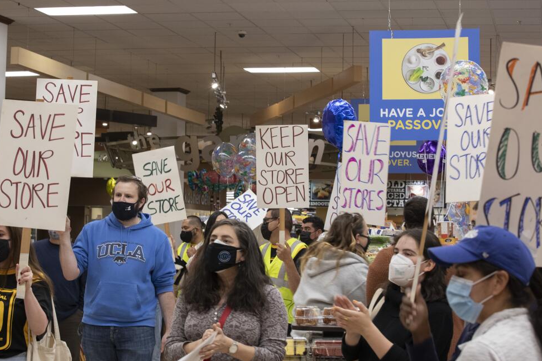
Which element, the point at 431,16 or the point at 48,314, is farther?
the point at 431,16

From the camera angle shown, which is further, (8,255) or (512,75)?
(8,255)

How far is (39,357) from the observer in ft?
13.9

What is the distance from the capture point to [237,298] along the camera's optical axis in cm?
389

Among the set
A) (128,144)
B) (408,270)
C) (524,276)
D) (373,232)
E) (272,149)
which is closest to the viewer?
(524,276)

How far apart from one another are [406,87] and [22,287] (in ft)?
21.3

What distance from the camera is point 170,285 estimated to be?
5.47 metres

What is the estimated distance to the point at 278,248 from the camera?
5.89m

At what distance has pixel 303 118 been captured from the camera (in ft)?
86.9

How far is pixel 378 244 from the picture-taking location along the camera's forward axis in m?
8.94

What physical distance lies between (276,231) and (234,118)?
62.7 ft

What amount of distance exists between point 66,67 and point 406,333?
34.7ft

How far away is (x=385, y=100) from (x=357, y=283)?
4603 millimetres

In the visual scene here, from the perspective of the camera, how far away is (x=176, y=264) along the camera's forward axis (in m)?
8.43

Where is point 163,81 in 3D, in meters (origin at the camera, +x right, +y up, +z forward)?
(-2.58, 2.38, 20.03)

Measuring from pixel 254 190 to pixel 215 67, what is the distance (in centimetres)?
346

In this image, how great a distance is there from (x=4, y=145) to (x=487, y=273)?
9.78 ft

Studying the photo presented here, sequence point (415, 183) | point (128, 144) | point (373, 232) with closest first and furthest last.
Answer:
point (373, 232), point (128, 144), point (415, 183)

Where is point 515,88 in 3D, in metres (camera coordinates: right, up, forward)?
(0.82, 0.31, 2.81)

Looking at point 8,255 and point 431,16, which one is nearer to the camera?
point 8,255

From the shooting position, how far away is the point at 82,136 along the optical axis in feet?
20.4

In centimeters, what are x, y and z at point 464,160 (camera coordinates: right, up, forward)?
(124, 13, 539)

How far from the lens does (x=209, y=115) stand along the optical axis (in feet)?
83.5
